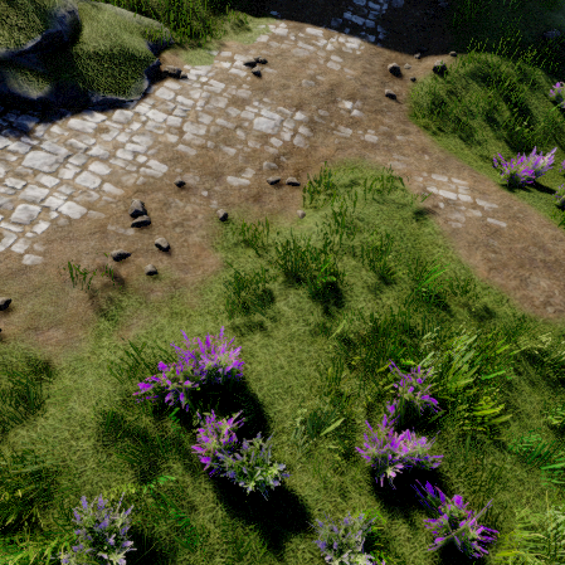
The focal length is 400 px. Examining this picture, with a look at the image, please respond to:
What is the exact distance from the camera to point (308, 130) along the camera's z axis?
8.53m

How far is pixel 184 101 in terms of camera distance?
8432 mm

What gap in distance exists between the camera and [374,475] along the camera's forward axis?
397 cm

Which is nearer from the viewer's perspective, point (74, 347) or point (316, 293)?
point (74, 347)

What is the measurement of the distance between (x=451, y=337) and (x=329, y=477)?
2380 millimetres

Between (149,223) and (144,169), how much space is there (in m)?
1.26

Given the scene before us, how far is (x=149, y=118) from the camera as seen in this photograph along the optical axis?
7.99 metres

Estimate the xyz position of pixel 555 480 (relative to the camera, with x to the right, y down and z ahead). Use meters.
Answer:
(2.98, 2.16, 3.95)

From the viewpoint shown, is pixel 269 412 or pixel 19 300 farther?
pixel 19 300

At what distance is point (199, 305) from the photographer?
566 centimetres

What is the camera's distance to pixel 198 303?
568 cm

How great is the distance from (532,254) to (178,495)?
20.2ft

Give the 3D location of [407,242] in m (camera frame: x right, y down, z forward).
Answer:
(1.99, -0.60, 6.31)

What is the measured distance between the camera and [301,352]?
508cm

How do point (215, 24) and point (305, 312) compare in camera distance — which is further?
point (215, 24)

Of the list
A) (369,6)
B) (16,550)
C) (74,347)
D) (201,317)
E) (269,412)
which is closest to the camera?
(16,550)

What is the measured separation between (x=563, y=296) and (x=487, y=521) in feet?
12.4

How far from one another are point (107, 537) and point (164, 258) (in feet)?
12.3

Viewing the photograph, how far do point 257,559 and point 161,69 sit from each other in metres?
9.03

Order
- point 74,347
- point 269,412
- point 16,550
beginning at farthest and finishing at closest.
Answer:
1. point 74,347
2. point 269,412
3. point 16,550

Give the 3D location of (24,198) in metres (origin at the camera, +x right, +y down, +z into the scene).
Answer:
(-3.68, -1.16, 6.30)

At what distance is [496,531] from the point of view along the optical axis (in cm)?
317

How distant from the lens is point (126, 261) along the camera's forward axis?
234 inches
